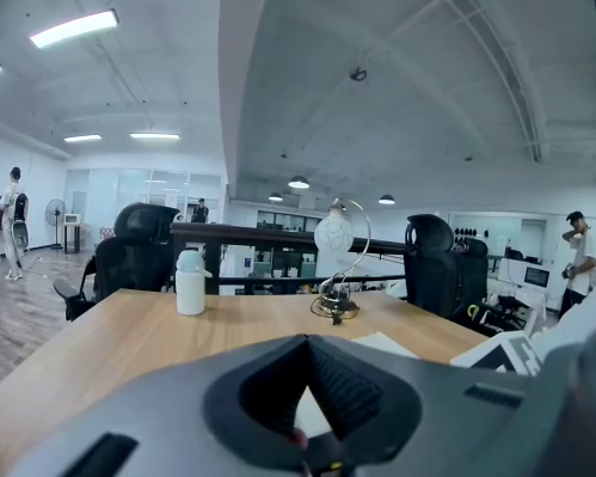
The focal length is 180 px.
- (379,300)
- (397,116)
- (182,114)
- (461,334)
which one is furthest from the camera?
(182,114)

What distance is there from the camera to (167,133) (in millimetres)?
3712

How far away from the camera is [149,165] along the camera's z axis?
3.92 metres

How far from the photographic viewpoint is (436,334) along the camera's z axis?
17.37 inches

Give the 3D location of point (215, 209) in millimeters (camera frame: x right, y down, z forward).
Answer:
(-2267, -799, 4732)

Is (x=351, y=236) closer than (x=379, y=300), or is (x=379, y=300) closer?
(x=351, y=236)

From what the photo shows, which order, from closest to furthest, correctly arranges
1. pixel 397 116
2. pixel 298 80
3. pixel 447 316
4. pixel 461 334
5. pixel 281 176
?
pixel 461 334 → pixel 447 316 → pixel 298 80 → pixel 397 116 → pixel 281 176

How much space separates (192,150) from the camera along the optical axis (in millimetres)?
4255

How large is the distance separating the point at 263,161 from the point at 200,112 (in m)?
2.26

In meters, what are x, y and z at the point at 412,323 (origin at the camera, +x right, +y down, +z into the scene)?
(0.402, 0.298, 0.524)

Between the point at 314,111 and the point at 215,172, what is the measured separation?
10.151ft

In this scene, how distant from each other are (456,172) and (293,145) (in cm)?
469.5

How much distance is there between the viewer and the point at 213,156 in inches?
175.75

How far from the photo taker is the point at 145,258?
0.64 meters

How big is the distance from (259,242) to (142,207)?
1.750 ft

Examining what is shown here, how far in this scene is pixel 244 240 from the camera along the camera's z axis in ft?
2.49

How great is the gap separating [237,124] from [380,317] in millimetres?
2279

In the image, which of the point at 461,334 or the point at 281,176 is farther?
the point at 281,176

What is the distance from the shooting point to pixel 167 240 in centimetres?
73.9

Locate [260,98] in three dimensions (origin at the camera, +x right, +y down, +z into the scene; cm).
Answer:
(-69.2, -253.5, 280.1)

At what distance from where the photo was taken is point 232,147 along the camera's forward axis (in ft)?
8.16

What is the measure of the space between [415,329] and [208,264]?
83.2 cm

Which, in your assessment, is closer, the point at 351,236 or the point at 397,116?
the point at 351,236
